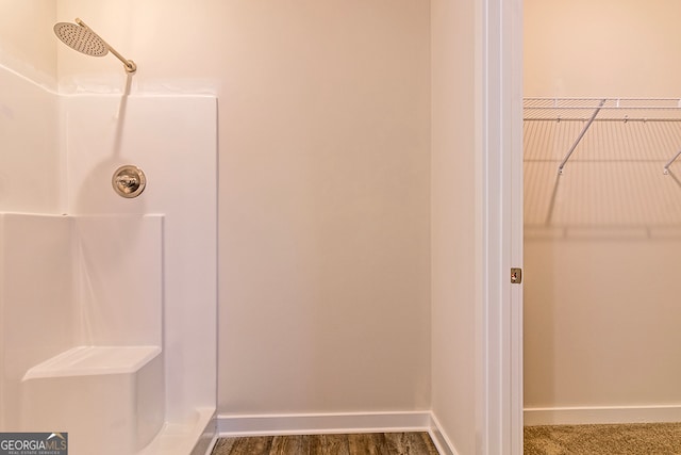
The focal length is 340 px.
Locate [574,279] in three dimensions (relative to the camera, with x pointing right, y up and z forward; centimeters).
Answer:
(121, -27, 175)

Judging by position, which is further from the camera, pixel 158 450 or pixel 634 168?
pixel 634 168

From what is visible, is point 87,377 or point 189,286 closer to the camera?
point 87,377

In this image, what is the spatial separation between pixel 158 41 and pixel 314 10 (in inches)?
31.3

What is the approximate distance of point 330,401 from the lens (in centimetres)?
171

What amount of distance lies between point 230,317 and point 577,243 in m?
1.82

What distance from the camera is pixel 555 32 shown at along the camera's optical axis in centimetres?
172

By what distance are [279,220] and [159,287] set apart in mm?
663

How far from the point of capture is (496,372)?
108cm

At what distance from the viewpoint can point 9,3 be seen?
4.55 feet

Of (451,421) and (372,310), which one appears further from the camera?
(372,310)

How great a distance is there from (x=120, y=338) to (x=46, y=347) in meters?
0.27

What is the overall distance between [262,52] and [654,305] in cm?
241

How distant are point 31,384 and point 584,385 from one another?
2529 millimetres

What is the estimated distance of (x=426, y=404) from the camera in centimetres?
173

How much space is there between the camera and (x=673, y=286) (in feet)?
5.74

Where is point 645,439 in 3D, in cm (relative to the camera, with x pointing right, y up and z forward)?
(146, -101, 161)

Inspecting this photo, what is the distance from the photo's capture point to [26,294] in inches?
53.8

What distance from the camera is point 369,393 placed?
1716mm

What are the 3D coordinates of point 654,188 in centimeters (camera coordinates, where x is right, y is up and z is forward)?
(164, 21, 176)

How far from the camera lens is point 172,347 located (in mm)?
1654
